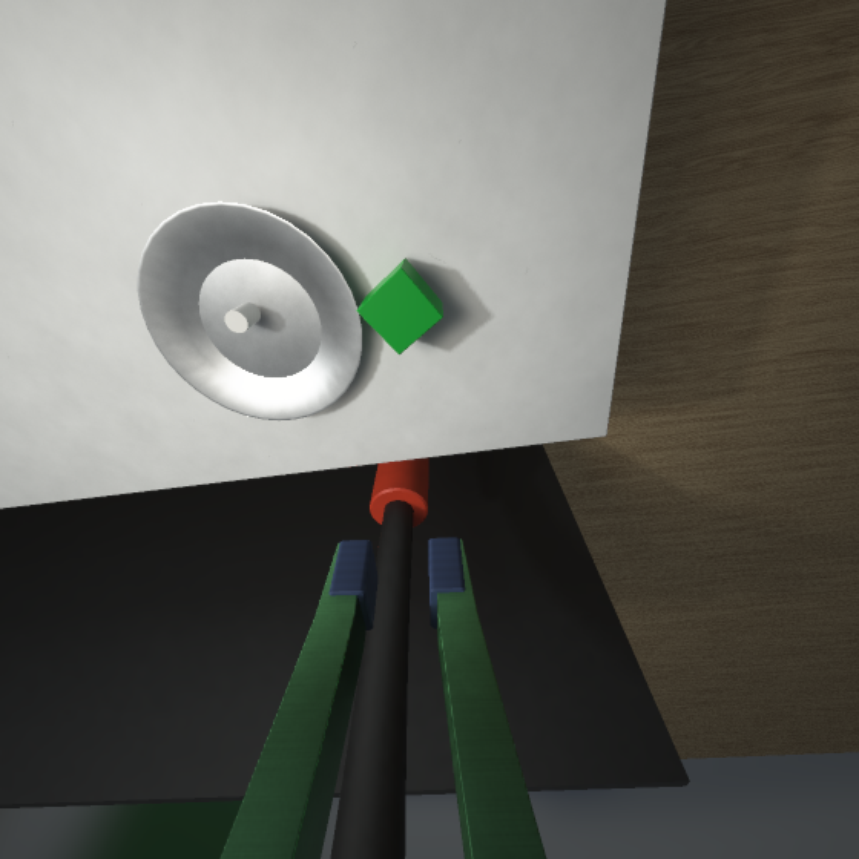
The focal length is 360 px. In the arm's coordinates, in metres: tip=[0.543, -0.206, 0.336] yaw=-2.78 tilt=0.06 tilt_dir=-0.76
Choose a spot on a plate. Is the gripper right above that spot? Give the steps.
Plate: pixel (263, 273)
Spot straight below the gripper: (422, 321)
Offset right in the picture ≈ -0.170 m
Offset up in the picture ≈ 0.037 m
Picture right, in the arm's axes = (cos(yaw), sin(yaw)) = (cos(-2.78), sin(-2.78)) = (-0.935, -0.354)
Picture up, in the arm's axes = (-sin(yaw), cos(yaw)) = (0.354, -0.935)
Move = offset right × picture right + offset up × picture up = -0.170 × (-0.935, -0.354) + 0.037 × (0.354, -0.935) = (0.172, 0.026) m
Target = tip + move = (0.543, -0.206) + (0.172, 0.026) = (0.715, -0.180) m
Length of the move = √(0.172² + 0.026²) = 0.174 m
Lined up (within 0.02 m)? 0.174 ≥ 0.02, so no
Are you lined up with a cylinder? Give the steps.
Cylinder: pixel (243, 316)
Spot straight below the gripper: (422, 321)
Offset right in the picture ≈ -0.187 m
Offset up in the picture ≈ 0.001 m
Picture right, in the arm's axes = (cos(yaw), sin(yaw)) = (cos(-2.78), sin(-2.78)) = (-0.935, -0.354)
Picture up, in the arm's axes = (-sin(yaw), cos(yaw)) = (0.354, -0.935)
Move = offset right × picture right + offset up × picture up = -0.187 × (-0.935, -0.354) + 0.001 × (0.354, -0.935) = (0.175, 0.065) m
Target = tip + move = (0.543, -0.206) + (0.175, 0.065) = (0.718, -0.141) m
Length of the move = √(0.175² + 0.065²) = 0.187 m
Lined up (within 0.02 m)? 0.187 ≥ 0.02, so no
